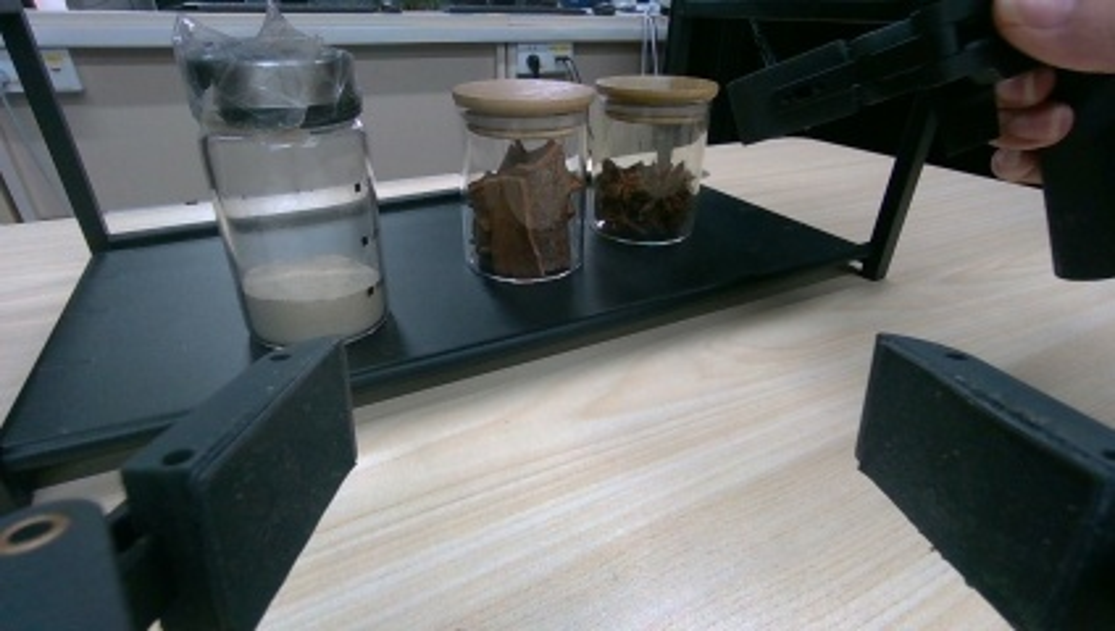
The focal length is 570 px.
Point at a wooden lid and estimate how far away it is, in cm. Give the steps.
Position in the image: (500, 98)
Endpoints: (453, 97), (593, 97)
Apparent size = 593 − 453 = 140 px
True size ≈ 6.2 cm
Depth = focal length × true size / apparent size = 570 × 6.2 / 140 = 25.2 cm
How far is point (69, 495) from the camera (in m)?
0.173
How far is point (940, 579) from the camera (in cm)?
15.2
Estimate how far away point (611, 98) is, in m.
0.302
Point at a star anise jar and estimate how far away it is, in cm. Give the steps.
Position in the image: (524, 187)
Endpoints: (464, 181), (585, 181)
Apparent size = 585 − 464 = 121 px
True size ≈ 5.8 cm
Depth = focal length × true size / apparent size = 570 × 5.8 / 121 = 27.3 cm
